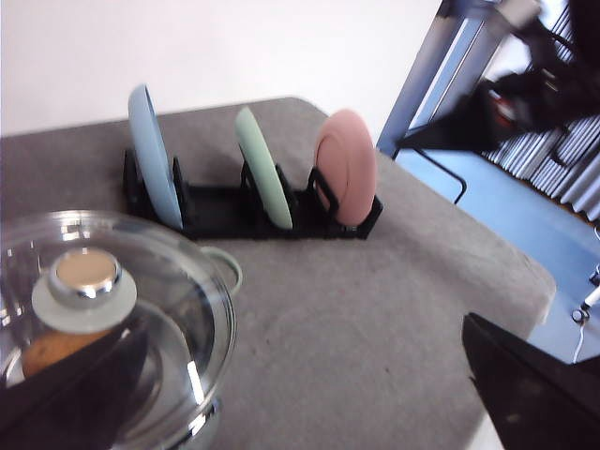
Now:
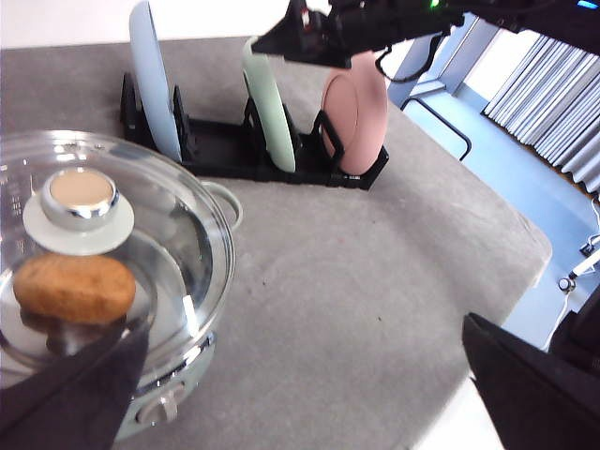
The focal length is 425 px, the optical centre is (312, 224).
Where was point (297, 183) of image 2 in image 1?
[296, 238]
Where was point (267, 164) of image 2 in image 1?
[265, 223]
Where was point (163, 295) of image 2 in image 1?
[168, 363]
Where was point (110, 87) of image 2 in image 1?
[112, 162]
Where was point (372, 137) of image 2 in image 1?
[364, 187]
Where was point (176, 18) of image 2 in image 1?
[173, 93]
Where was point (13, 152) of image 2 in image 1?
[21, 235]
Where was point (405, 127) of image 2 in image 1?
[397, 175]
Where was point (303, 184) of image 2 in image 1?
[301, 239]
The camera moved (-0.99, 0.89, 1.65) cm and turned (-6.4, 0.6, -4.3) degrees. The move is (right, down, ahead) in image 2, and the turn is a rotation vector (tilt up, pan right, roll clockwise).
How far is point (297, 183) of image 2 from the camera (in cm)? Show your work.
Match in image 1: (296, 238)
Lens distortion: small
With the camera's turn undone = (296, 238) rotated by (6.4, -0.6, 4.3) degrees = (292, 189)
Disparity in y = 189 − 183 = 6 px, too small to triangulate
Depth by eye ≈ 70.8 cm
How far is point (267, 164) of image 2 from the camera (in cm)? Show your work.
Match in image 1: (265, 223)
Lens distortion: small
With the camera's turn undone = (265, 223) rotated by (6.4, -0.6, 4.3) degrees = (262, 172)
Disparity in y = 172 − 164 = 8 px, too small to triangulate
Depth by eye ≈ 67.2 cm
